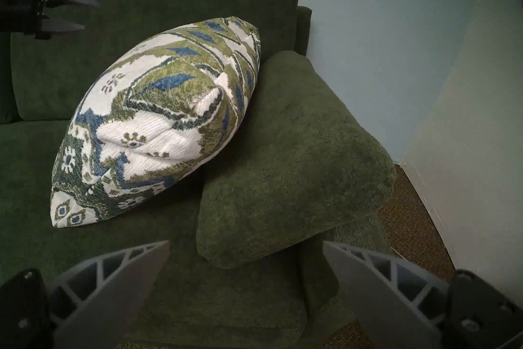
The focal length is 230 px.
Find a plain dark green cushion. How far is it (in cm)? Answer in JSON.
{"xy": [299, 170], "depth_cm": 26.5}
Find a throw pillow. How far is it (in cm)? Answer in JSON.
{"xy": [169, 104], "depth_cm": 22.1}
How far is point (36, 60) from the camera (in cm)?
60.6
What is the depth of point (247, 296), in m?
0.36
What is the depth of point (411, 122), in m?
1.23
